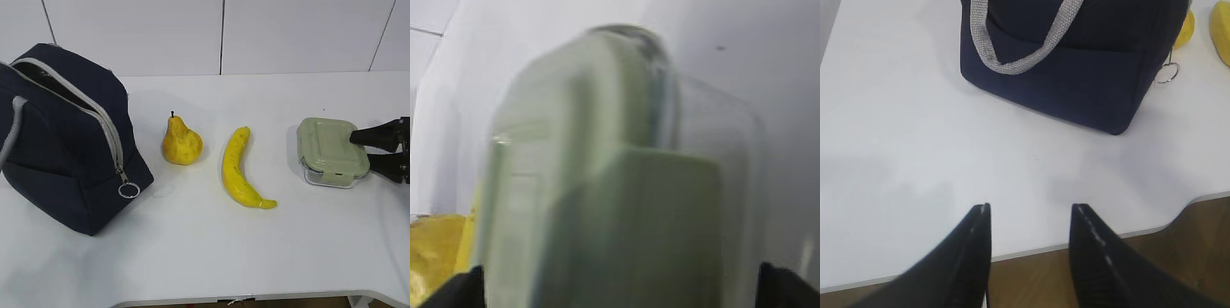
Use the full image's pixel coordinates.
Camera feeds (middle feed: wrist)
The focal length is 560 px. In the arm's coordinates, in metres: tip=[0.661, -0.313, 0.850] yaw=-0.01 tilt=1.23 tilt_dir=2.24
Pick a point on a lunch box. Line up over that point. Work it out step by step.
Lunch box: at (620, 214)
Where the gripper would land: (617, 299)
Error right in the picture ≈ 0.013 m
Error up in the picture ≈ 0.014 m
Picture right, in the arm's axes = (cos(yaw), sin(yaw)) = (cos(-0.01), sin(-0.01)) = (1.000, -0.010)
Picture up, in the arm's axes = (-sin(yaw), cos(yaw)) = (0.010, 1.000)
Move = error right * picture right + error up * picture up = 0.013 * (1.000, -0.010) + 0.014 * (0.010, 1.000) = (0.013, 0.014) m
Target = tip + move = (0.661, -0.313) + (0.013, 0.014) = (0.674, -0.299) m
Length of the move = sqrt(0.013^2 + 0.014^2) = 0.019 m
Lined up before the move (within 0.02 m)? 0.019 < 0.02, so yes
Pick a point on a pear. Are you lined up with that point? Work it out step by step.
Pear: at (410, 248)
Where the gripper would land: (617, 299)
Error right in the picture ≈ -0.275 m
Error up in the picture ≈ 0.081 m
Picture right, in the arm's axes = (cos(yaw), sin(yaw)) = (cos(-0.01), sin(-0.01)) = (1.000, -0.010)
Picture up, in the arm's axes = (-sin(yaw), cos(yaw)) = (0.010, 1.000)
Move = error right * picture right + error up * picture up = -0.275 * (1.000, -0.010) + 0.081 * (0.010, 1.000) = (-0.274, 0.084) m
Target = tip + move = (0.661, -0.313) + (-0.274, 0.084) = (0.387, -0.229) m
Length of the move = sqrt((-0.274)^2 + 0.084^2) = 0.287 m
Lined up (within 0.02 m)? 0.287 >= 0.02, so no
